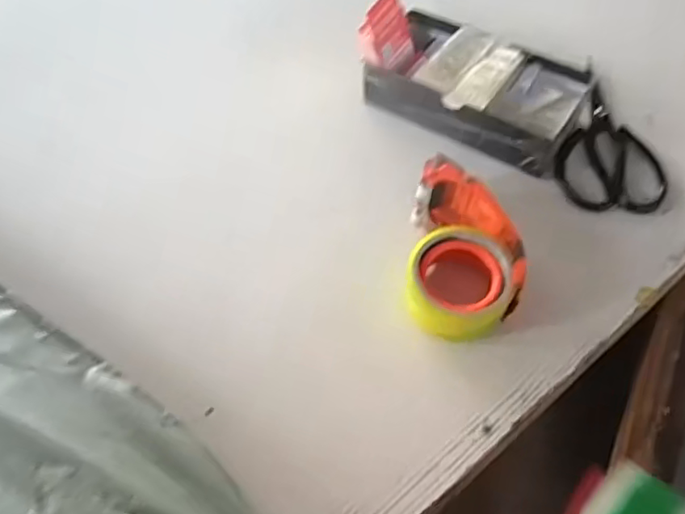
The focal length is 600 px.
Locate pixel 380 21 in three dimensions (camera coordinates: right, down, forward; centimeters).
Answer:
(3.9, -23.7, 59.9)

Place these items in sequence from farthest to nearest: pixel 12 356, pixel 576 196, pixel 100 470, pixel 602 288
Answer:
pixel 576 196 → pixel 602 288 → pixel 12 356 → pixel 100 470

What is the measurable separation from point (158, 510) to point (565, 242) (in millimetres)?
423

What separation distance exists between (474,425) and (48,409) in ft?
1.062

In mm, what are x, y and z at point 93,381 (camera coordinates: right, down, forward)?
(-198, 99, 473)

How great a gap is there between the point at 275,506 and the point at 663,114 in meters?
0.579

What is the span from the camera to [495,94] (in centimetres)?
59.2

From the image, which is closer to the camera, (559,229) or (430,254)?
(430,254)

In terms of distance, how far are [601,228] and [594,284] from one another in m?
0.066

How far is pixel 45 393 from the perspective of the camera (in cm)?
44.4

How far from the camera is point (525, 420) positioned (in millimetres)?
490

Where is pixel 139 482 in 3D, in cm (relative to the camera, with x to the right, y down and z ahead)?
(-13.7, 15.2, 40.1)

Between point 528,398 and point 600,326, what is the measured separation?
0.094m

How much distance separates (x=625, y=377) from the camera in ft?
3.378

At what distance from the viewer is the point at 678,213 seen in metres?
0.577

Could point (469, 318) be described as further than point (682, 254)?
No

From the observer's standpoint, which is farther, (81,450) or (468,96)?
(468,96)

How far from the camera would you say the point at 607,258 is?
1.825 feet

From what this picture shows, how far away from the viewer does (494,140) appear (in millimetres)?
603

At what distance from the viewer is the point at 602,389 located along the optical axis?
1.031 metres

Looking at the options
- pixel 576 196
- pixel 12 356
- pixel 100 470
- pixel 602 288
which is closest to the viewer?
pixel 100 470

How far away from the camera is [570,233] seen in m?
0.578

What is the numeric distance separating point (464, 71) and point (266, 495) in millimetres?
444
